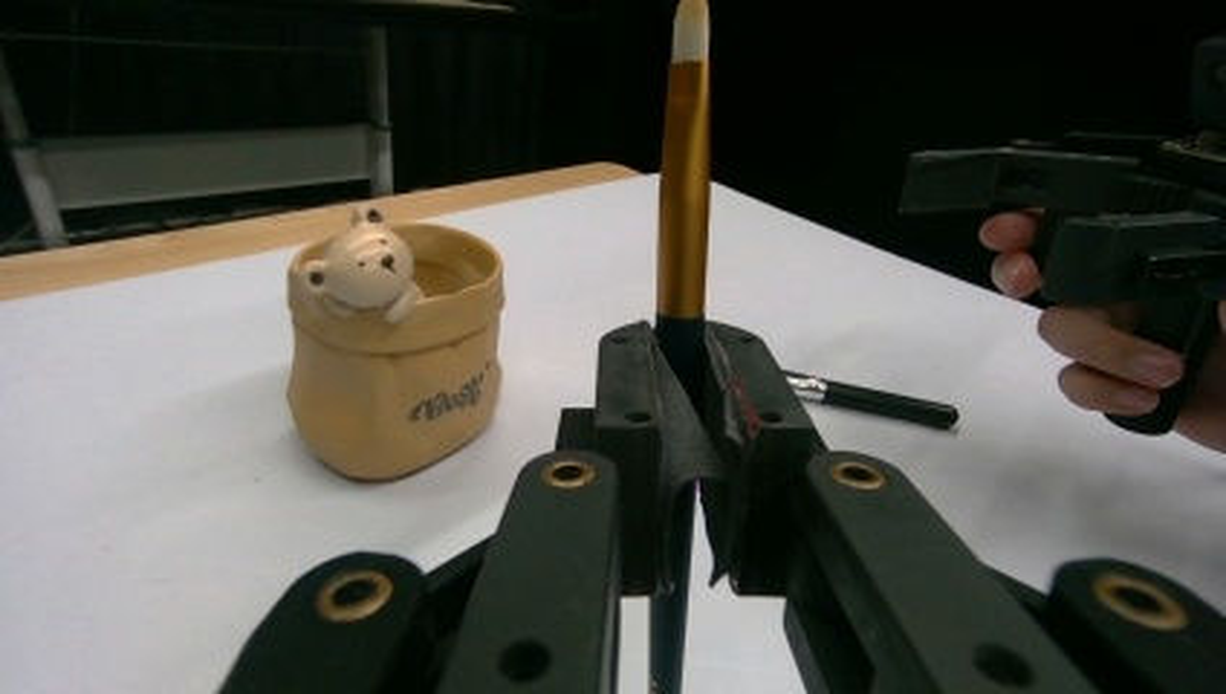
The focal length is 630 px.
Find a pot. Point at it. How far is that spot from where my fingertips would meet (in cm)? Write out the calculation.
Where the fingertips would meet: at (667, 389), depth ~ 11.4 cm
Pot: at (394, 354), depth ~ 21.7 cm
Forward = object depth - fingertip depth = 21.7 - 11.4 = 10.3 cm
Right of the fingertips ~ -8.6 cm
Down from the fingertips ~ -0.5 cm
Distance = sqrt(forward**2 + right**2 + down**2) = sqrt(10.3**2 + (-8.6)**2 + (-0.5)**2) = 13.4 cm
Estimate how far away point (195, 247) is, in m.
0.418
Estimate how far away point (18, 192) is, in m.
1.240
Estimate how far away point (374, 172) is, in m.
1.724
